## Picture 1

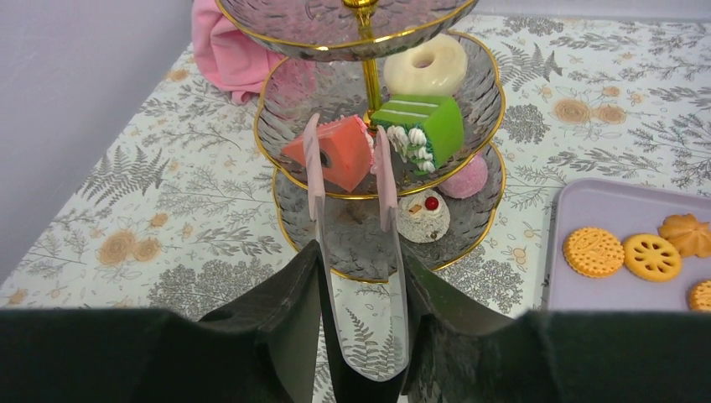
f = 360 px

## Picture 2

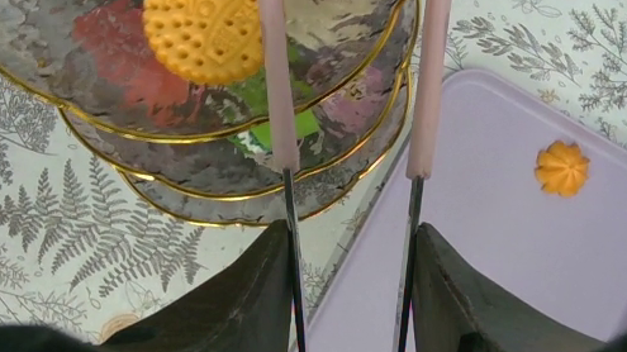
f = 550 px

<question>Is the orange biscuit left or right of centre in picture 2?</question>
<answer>Left.</answer>
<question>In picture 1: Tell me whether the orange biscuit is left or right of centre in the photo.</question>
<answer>Right.</answer>
